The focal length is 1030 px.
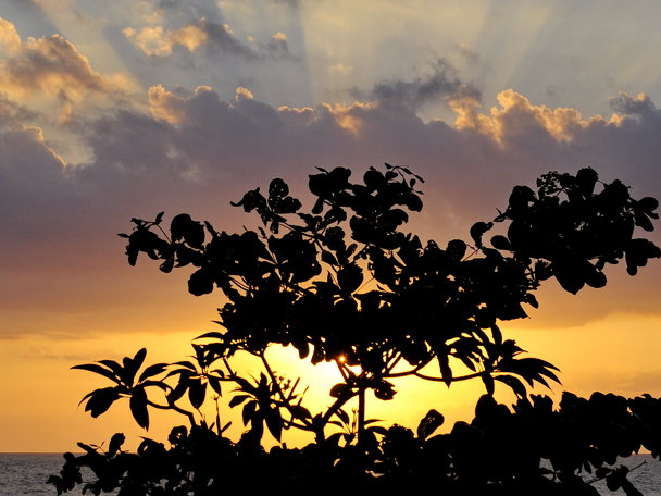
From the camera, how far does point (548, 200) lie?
27.4ft

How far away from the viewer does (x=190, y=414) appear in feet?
29.2

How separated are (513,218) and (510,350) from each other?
4.85 ft

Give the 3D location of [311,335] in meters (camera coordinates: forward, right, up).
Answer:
(8.39, -0.16, -0.72)

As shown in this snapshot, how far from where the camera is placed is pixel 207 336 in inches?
330

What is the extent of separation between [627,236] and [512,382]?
5.31 feet

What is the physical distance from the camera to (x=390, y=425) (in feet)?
27.4

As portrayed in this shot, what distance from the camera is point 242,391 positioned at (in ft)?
26.9

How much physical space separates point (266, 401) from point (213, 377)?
1.55ft

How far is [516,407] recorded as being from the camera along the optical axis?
769cm

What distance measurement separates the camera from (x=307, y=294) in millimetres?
8642

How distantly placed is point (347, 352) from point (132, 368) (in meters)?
1.79

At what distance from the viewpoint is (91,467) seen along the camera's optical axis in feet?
29.4

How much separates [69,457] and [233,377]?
1983 millimetres

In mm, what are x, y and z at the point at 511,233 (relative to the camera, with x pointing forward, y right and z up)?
(8387, 1449, 113)

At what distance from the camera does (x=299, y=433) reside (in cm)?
910

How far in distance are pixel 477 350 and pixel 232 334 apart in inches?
84.3

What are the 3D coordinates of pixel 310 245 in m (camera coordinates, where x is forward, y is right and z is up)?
(9.00, -0.18, 0.02)
